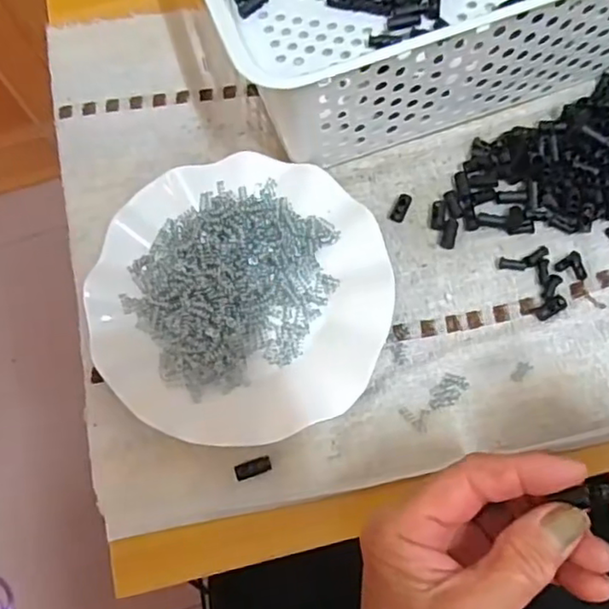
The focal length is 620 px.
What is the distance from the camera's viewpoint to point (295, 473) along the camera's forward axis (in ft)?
1.194

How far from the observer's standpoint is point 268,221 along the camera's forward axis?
0.399 metres

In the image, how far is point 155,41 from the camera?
474 mm

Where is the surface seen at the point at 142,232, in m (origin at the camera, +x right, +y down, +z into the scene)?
(-0.105, -0.046, 0.403)

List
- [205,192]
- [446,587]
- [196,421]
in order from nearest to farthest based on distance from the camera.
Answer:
[446,587] → [196,421] → [205,192]

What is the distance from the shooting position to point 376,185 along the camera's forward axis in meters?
0.423

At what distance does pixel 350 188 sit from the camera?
424 millimetres

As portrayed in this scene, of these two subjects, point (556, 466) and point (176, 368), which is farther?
point (176, 368)

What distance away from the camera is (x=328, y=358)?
1.222 ft

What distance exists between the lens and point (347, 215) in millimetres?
395

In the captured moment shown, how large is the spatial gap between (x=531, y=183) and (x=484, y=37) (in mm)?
102

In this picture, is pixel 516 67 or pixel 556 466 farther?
pixel 516 67

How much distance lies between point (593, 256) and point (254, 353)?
22.2cm

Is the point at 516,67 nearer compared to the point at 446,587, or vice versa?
the point at 446,587

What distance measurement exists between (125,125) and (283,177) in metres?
0.131

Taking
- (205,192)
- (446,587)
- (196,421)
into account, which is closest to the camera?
(446,587)

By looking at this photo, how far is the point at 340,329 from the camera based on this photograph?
37.8 cm

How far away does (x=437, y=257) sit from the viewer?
1.318ft

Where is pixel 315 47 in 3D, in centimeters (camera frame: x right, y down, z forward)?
(0.8, -18.9, 45.7)

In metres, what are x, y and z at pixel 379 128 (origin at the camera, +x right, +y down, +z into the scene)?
(0.049, -0.113, 0.398)

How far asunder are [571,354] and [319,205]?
18.1 cm

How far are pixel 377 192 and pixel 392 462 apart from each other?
0.179m
